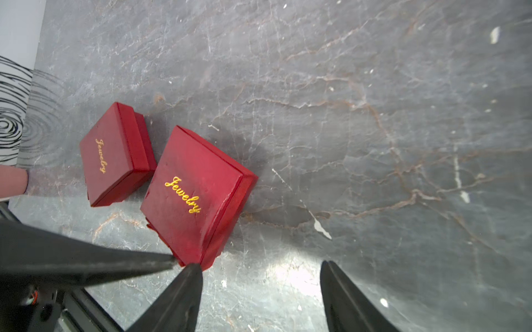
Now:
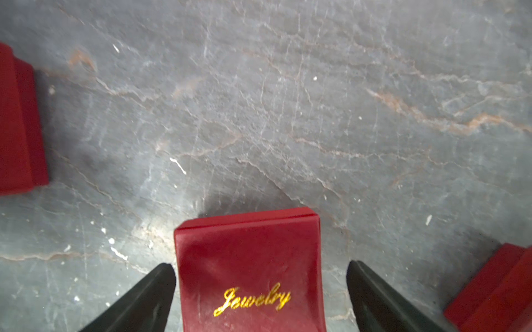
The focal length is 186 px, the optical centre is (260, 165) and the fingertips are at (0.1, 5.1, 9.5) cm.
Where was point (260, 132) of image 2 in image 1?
[257, 72]
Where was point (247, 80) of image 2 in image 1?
[238, 46]
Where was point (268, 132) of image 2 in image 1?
[263, 68]
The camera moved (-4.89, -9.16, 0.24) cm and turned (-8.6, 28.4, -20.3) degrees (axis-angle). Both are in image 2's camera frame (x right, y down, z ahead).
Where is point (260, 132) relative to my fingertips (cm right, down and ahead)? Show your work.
Match in image 1: (257, 72)
Lens distortion: small
With the camera's turn undone = (257, 72) rotated by (8.6, -28.4, 20.3) degrees = (200, 10)
Disparity in y = 10 - 132 = -122 px
Pixels from centre = 10 - 165 = -155 px
Depth = (focal length * move down - pixels from centre * move ahead) / disparity = (186 * (-9.16) - (-155) * 0.24) / (-122) = (-1703.76 - (-37.2)) / (-122) = -1666.56 / (-122) = 13.7 cm
Right of the camera = (x - centre x) * depth / focal length = (260 - 260) * 13.7 / 186 = 0.0 cm
Down from the camera = (y - centre y) * depth / focal length = (132 - 165) * 13.7 / 186 = -2.4 cm
Offset = (right, down, depth) - fingertips = (0.0, -2.4, 13.7) - (0.1, 5.1, 9.5) = (-0.1, -7.5, 4.2) cm
If I closed now, would that point be between the fingertips? no
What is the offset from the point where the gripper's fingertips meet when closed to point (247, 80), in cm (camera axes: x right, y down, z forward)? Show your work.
Match in image 1: (238, 46)
Lens distortion: small
With the camera's turn undone = (238, 46) rotated by (8.6, -28.4, 20.3) degrees = (188, -40)
Disparity in y = -40 - 80 = -120 px
Pixels from centre = -40 - 165 = -205 px
Depth = (focal length * move down - pixels from centre * move ahead) / disparity = (186 * (-9.16) - (-205) * 0.24) / (-120) = (-1703.76 - (-49.2)) / (-120) = -1654.56 / (-120) = 13.8 cm
Right of the camera ~ -1.0 cm
Down from the camera ~ -5.9 cm
Offset = (right, down, depth) - fingertips = (-1.0, -5.9, 13.8) - (0.1, 5.1, 9.5) = (-1.1, -11.0, 4.3) cm
If I closed now, would that point be between the fingertips? no
